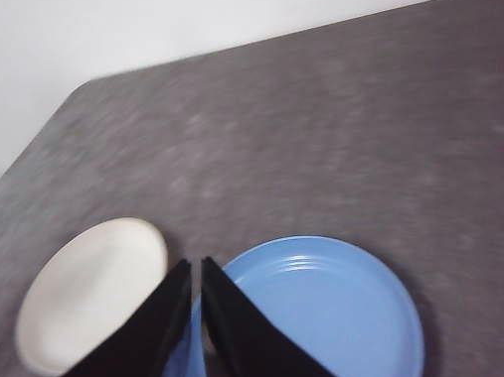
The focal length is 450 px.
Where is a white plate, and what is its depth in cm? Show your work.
Location: (93, 292)
Opposite edges: (20, 357), (152, 226)
Span in pixels = √((152 − 20)² + (357 − 226)²) = 186 px
Actual span ≈ 20.6 cm
Depth = focal length × actual span ÷ span in pixels = 450 × 20.6 ÷ 186 = 49.8 cm
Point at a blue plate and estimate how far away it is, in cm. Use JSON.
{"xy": [325, 317], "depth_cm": 38.9}
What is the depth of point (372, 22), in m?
0.676
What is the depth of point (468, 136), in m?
0.453
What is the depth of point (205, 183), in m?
0.598
